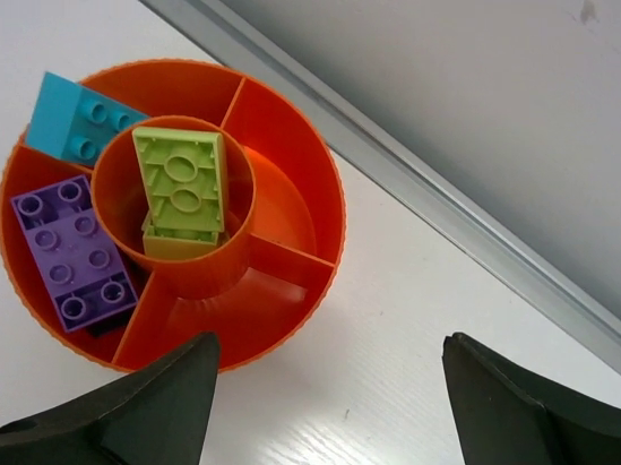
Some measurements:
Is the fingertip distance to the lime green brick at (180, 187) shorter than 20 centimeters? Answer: yes
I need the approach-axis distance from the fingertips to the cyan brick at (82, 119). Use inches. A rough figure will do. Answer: 3
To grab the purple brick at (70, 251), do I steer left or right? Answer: left
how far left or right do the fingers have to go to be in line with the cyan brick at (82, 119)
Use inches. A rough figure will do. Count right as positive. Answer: -4
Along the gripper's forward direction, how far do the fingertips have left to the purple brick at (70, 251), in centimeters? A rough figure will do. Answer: 5
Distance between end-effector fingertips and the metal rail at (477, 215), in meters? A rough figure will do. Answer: 0.25
